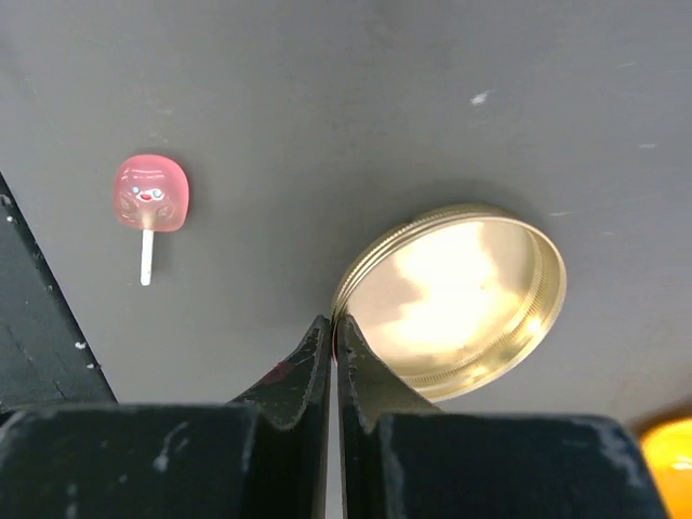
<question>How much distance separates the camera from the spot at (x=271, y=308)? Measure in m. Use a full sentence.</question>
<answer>The camera is separated from the spot at (x=271, y=308) by 0.152 metres.</answer>
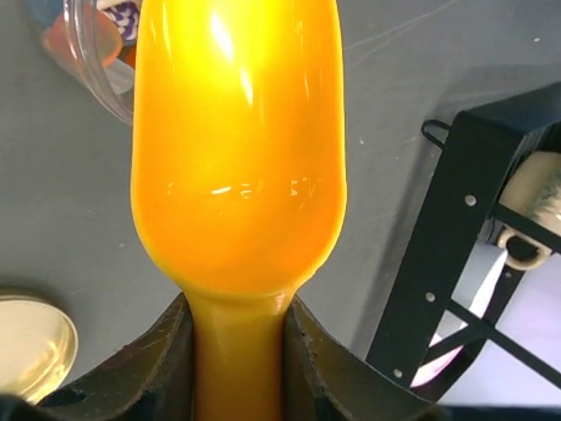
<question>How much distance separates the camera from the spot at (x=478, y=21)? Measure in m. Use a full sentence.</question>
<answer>The camera is separated from the spot at (x=478, y=21) by 0.365 metres.</answer>
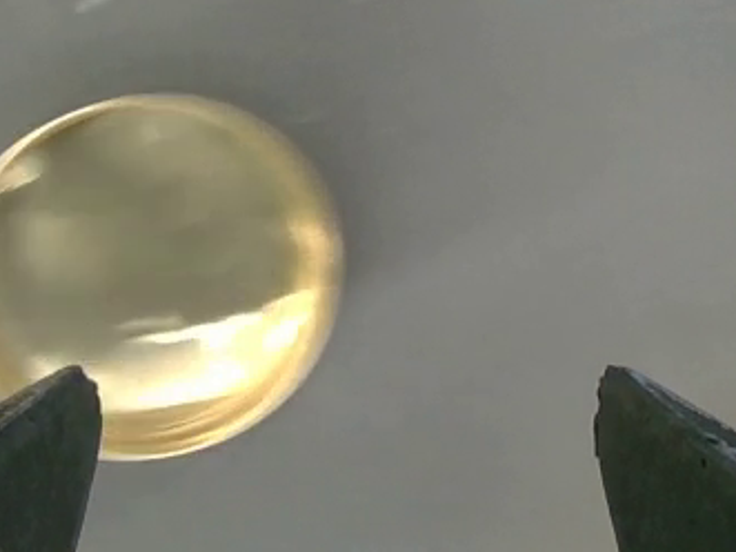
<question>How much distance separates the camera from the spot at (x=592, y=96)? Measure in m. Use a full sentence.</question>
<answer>The camera is separated from the spot at (x=592, y=96) by 0.236 metres.</answer>
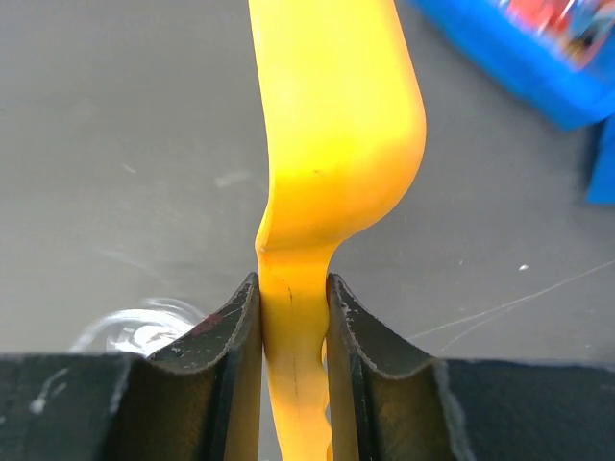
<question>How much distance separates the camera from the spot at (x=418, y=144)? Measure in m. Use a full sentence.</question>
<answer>The camera is separated from the spot at (x=418, y=144) by 0.089 metres.</answer>
